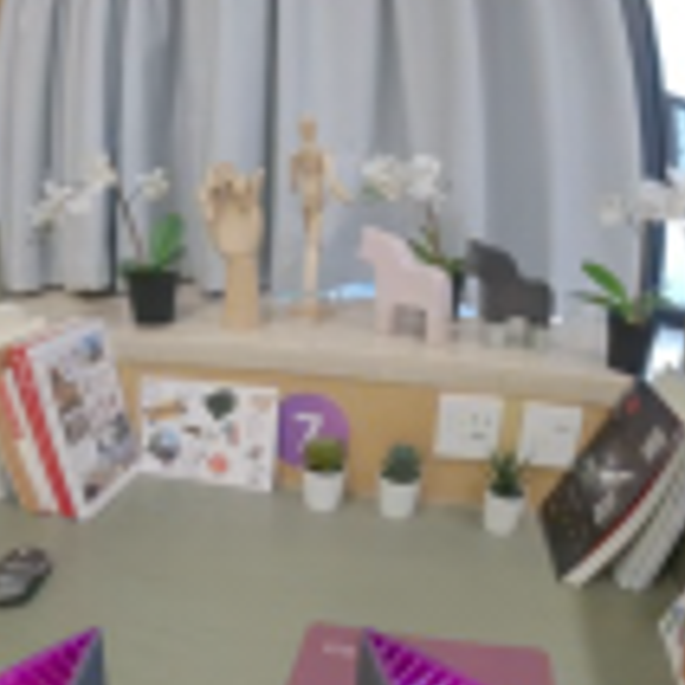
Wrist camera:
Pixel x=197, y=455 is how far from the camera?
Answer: 80.6 cm
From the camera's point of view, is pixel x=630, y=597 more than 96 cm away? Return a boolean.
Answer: false
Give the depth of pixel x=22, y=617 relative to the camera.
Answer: 47.8 cm
